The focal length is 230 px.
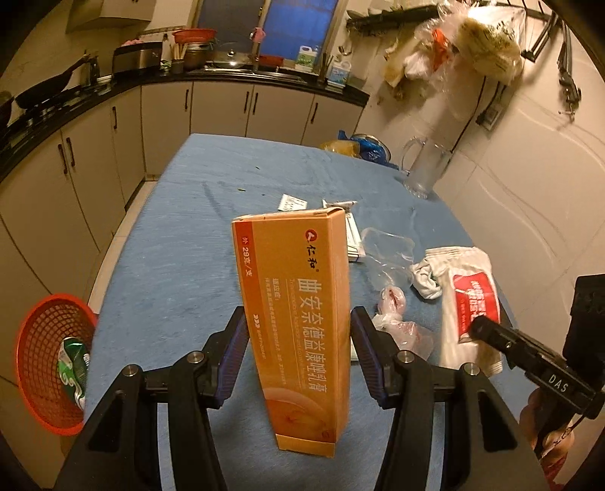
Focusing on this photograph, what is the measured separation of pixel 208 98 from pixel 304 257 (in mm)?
1414

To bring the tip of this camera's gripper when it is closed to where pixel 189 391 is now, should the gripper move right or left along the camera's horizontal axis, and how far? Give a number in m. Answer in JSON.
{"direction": "left", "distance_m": 0.034}

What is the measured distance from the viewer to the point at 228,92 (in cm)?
105.1

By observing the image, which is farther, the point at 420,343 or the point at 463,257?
the point at 420,343

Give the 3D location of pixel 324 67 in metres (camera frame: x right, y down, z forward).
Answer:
(0.172, -1.383, 1.331)

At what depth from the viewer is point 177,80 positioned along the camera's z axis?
909 mm

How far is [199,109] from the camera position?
3.568 ft

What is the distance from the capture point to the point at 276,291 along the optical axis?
0.094 meters

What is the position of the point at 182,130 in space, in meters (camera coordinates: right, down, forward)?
(-0.737, -0.754, 1.159)

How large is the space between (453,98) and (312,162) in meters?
0.574

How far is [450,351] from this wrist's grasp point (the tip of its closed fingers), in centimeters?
13.7

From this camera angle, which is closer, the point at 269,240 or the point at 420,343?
the point at 269,240

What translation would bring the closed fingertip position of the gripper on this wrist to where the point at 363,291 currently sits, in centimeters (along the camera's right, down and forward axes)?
(7.7, 1.5, 14.7)

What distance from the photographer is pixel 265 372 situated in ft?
0.360

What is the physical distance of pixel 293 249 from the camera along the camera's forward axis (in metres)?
0.088

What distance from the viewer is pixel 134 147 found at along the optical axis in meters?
1.045

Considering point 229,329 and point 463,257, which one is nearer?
point 229,329

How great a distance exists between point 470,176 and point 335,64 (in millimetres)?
1367

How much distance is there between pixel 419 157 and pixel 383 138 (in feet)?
2.259

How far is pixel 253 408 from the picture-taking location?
0.157 m

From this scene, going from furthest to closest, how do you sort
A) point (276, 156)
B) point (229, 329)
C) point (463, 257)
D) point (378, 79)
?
point (378, 79), point (276, 156), point (463, 257), point (229, 329)

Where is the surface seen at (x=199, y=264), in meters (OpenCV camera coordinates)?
(-0.112, 0.014, 0.240)

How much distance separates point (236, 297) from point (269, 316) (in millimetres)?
139

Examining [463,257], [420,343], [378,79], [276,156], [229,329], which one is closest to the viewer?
[229,329]

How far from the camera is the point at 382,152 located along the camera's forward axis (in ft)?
2.917

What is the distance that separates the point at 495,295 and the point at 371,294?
0.155 m

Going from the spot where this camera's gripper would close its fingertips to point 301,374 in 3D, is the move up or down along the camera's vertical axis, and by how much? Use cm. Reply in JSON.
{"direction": "down", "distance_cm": 2.6}
